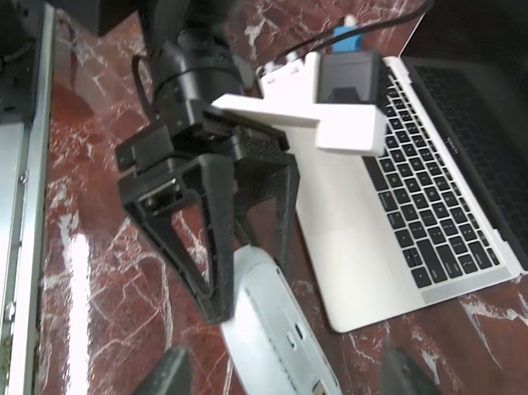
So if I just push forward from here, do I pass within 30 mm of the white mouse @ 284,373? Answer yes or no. No
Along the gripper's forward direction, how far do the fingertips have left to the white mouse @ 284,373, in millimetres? Roughly 44 mm
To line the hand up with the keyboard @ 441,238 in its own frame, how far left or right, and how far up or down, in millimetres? Right 162 mm and down 122 mm
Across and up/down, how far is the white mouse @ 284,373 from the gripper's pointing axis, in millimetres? Left 1 mm and down 68 mm
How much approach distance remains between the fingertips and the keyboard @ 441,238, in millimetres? Roughly 221 mm
